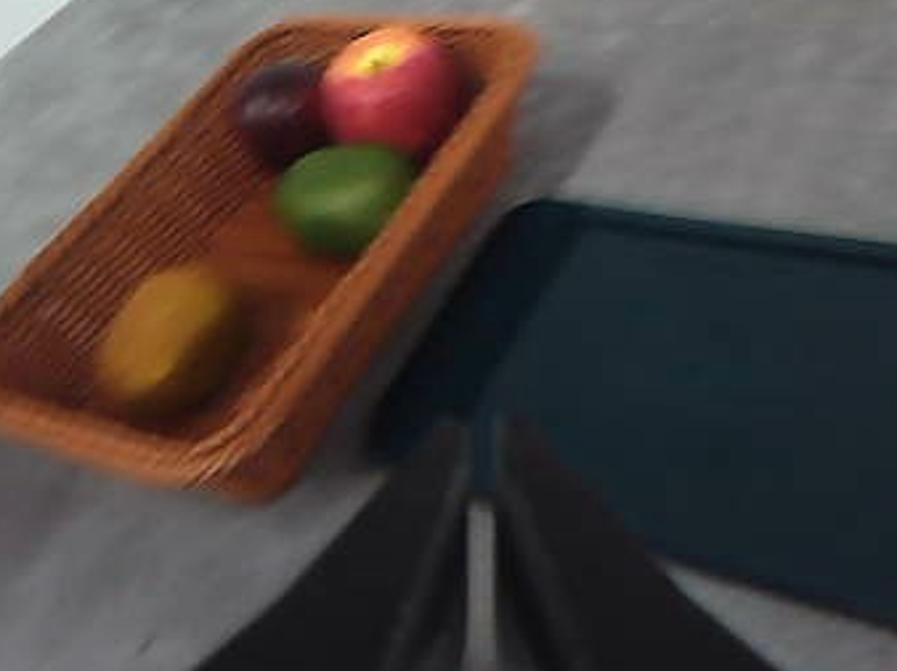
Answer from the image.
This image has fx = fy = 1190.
Someone wants to drag the green fruit at 338,192 to the dark green tray at 853,425. Do they drag it right or left in the picture?
A: left
B: right
Answer: B
Which way does the dark green tray at 853,425 have to go in the picture to reach the green fruit at 338,192? Up or down?
A: down
B: up
Answer: B
